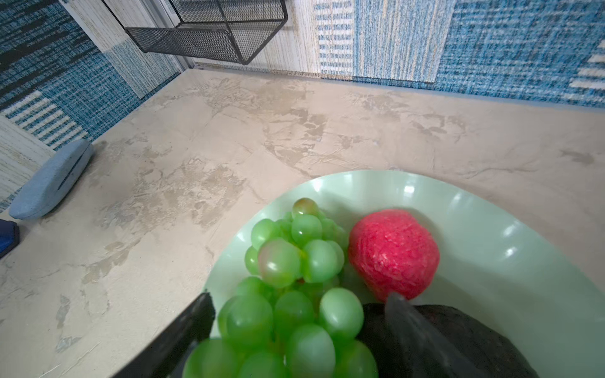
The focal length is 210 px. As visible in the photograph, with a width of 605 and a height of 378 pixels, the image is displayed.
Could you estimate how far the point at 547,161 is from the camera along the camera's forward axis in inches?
8.27

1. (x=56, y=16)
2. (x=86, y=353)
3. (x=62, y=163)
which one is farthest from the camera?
(x=56, y=16)

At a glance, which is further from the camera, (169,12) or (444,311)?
(169,12)

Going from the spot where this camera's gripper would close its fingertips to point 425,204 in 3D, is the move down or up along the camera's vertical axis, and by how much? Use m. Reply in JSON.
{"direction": "up", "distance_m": 0.038}

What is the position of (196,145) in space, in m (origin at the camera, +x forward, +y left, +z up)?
(0.365, 0.176, 0.066)

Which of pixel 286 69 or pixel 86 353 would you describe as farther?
pixel 286 69

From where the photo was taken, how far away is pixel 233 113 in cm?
39.6

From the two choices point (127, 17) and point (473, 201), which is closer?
point (473, 201)

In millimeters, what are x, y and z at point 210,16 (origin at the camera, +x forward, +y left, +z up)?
(454, 189, 339)

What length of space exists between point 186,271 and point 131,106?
0.542 metres

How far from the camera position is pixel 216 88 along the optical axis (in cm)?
47.1

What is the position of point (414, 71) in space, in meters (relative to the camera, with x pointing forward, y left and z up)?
(0.334, -0.181, 0.169)

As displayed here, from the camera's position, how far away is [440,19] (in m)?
0.277

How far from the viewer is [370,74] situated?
37.3 cm

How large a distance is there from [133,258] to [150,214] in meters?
0.059

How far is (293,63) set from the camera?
44.0 cm

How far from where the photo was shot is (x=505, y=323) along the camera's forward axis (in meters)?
0.128

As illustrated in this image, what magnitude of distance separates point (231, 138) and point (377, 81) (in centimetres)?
26.9

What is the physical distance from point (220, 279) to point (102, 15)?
649 millimetres

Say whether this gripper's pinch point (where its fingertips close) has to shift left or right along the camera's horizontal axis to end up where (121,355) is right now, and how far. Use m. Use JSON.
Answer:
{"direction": "left", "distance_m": 0.166}

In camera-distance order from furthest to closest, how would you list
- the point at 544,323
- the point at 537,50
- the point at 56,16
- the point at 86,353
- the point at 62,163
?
the point at 56,16, the point at 62,163, the point at 537,50, the point at 86,353, the point at 544,323

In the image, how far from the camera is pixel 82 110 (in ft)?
1.605

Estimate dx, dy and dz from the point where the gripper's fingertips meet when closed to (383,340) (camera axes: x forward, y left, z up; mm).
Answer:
(18, -46, -26)

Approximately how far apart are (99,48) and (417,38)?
65.5 cm

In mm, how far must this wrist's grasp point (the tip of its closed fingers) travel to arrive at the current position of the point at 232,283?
82

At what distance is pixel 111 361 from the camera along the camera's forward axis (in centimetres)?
19.8

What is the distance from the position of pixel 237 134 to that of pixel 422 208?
0.959 ft
